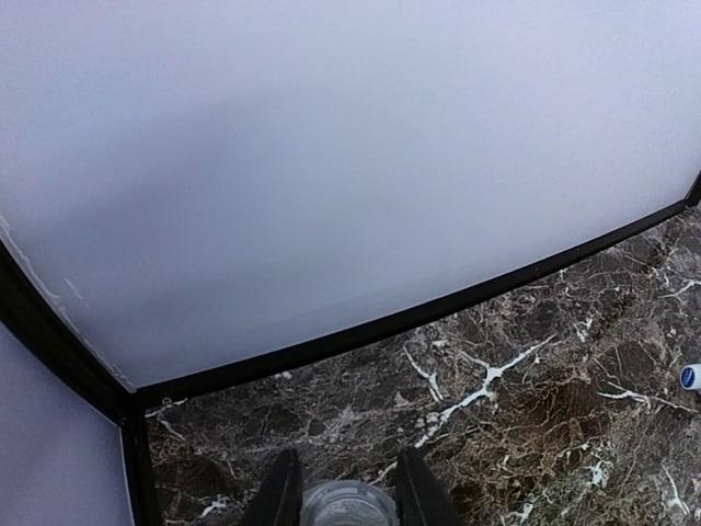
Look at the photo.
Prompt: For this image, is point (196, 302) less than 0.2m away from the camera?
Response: Nope.

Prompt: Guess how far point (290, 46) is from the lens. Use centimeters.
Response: Approximately 20cm.

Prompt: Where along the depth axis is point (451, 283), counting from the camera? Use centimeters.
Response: 44cm from the camera.

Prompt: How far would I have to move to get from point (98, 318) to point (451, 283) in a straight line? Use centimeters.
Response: approx 38cm

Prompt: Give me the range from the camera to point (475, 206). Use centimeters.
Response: Maybe 36cm.

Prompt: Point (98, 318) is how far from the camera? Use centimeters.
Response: Approximately 28cm.

